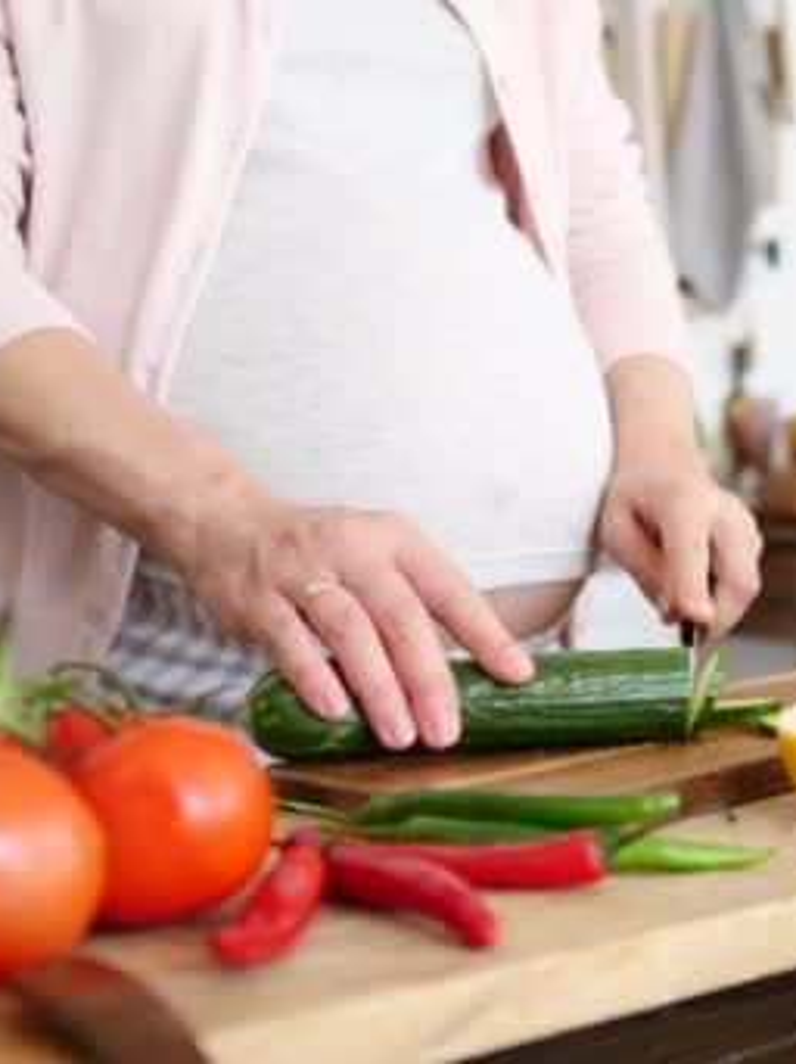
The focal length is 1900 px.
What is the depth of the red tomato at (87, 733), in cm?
82.7
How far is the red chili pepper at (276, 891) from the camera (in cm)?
76.6
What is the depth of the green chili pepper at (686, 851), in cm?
88.5
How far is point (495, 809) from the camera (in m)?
0.893
